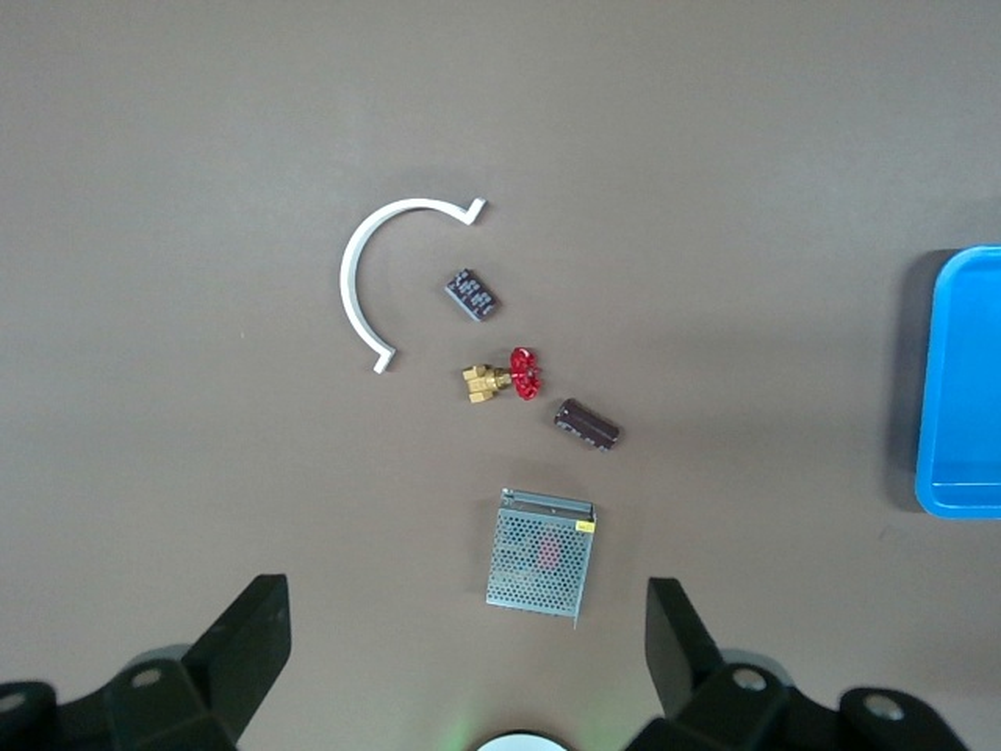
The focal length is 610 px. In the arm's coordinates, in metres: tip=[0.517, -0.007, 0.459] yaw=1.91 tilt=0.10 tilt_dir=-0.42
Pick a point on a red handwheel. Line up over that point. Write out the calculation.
Red handwheel: pixel (526, 379)
Going straight down, the gripper lands at: (525, 376)
Error right in the image ≈ 0.001 m
Error up in the image ≈ -0.003 m
Image right, in the arm's axes = (cos(yaw), sin(yaw)) = (cos(1.91), sin(1.91)) = (-0.333, 0.943)
Image up, in the arm's axes = (-sin(yaw), cos(yaw)) = (-0.943, -0.333)
Move = error right × image right + error up × image up = 0.001 × (-0.333, 0.943) + (-0.003) × (-0.943, -0.333) = (0.002, 0.002) m
Goal = tip + move = (0.517, -0.007) + (0.002, 0.002) = (0.519, -0.005) m
Length of the move = √(0.002² + 0.002²) = 0.003 m
Lined up already (within 0.02 m)? 0.003 < 0.02, so yes
